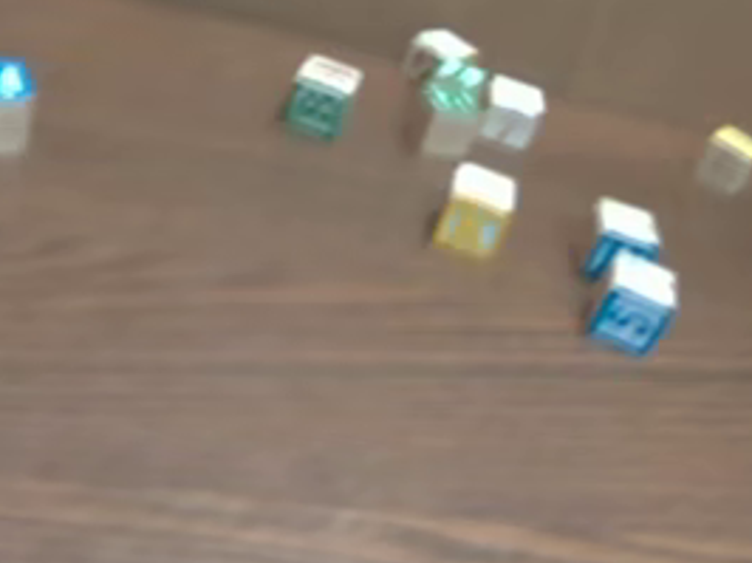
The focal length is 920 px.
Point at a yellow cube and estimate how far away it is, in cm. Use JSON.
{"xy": [484, 190], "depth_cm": 43.9}
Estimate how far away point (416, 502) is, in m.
0.310
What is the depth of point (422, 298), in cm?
40.6
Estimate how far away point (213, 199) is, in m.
0.417
